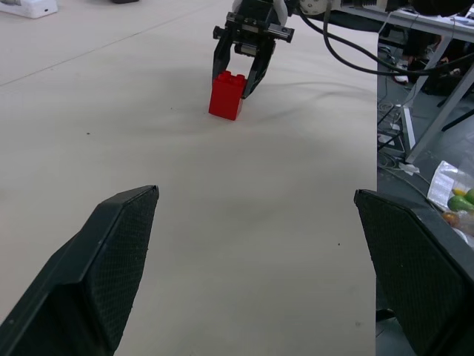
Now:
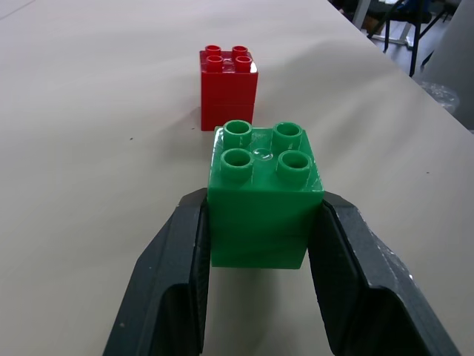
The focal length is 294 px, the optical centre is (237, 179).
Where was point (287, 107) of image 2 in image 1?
[281, 121]
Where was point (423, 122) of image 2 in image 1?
[359, 154]
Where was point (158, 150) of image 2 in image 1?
[198, 119]
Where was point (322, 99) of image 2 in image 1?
[307, 123]
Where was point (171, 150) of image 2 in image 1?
[204, 121]
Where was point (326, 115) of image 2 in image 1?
[300, 131]
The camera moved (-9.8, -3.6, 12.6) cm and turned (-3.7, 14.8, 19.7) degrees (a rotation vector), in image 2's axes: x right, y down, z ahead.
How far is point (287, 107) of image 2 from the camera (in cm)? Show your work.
Match in image 1: (281, 121)
Lens distortion: small
With the camera's turn undone = (281, 121) rotated by (3.7, -14.8, -19.7) degrees = (180, 102)
Parallax in x = 180 - 287 = -107 px
Pixels from centre = 180 - 237 = -57 px
Depth = (focal length · move right - pixels from centre · move ahead) / parallax = (294 · (-9.8) - (-57) · 12.6) / (-107) = (-2881.2 - (-718.2)) / (-107) = -2163 / (-107) = 20.2 cm
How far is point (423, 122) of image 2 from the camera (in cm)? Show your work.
Match in image 1: (359, 154)
Lens distortion: small
With the camera's turn undone = (359, 154) rotated by (3.7, -14.8, -19.7) degrees = (262, 112)
Parallax in x = 262 - 423 = -161 px
Pixels from centre = 262 - 237 = 25 px
Depth = (focal length · move right - pixels from centre · move ahead) / parallax = (294 · (-9.8) - 25 · 12.6) / (-161) = (-2881.2 - 315) / (-161) = -3196.2 / (-161) = 19.9 cm
